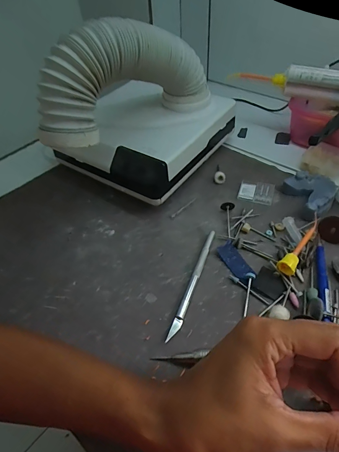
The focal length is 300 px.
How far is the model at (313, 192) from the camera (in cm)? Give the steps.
Edges: (297, 171), (327, 211)
Real size across the view ≈ 6.4 cm
Size in pixels = √((327 - 297)² + (211 - 171)²) = 50 px
Distance from the camera = focal length · real size / size in pixels = 300 · 6.4 / 50 = 38.4 cm
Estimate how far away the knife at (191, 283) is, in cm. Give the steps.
Edges: (214, 231), (168, 341)
Real size across the view ≈ 12.5 cm
Size in pixels = √((214 - 168)² + (341 - 231)²) = 119 px
Distance from the camera = focal length · real size / size in pixels = 300 · 12.5 / 119 = 31.5 cm
